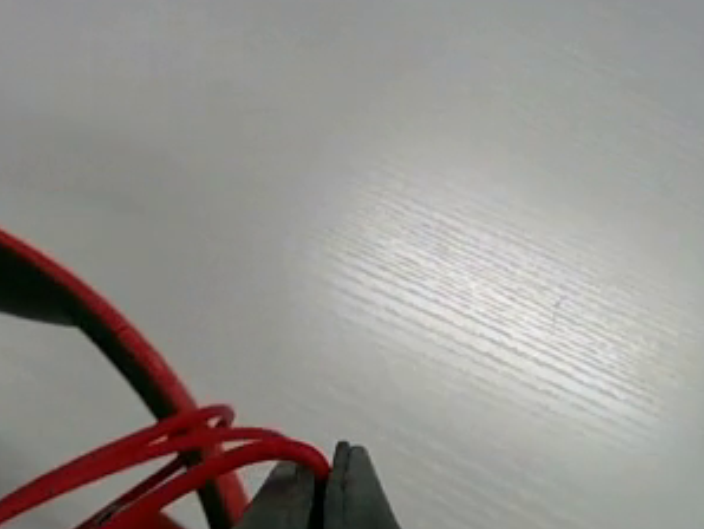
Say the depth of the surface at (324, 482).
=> 0.124 m.
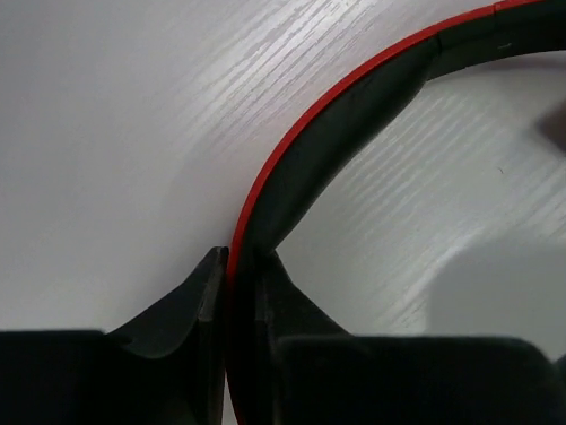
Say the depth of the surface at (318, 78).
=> 0.141 m.
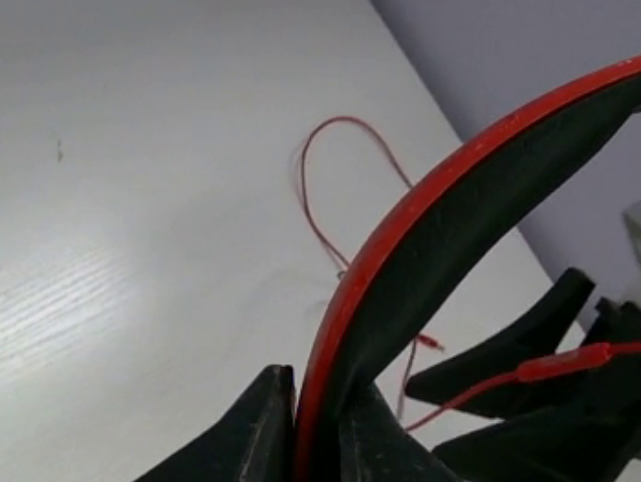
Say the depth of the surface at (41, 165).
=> 0.549 m.
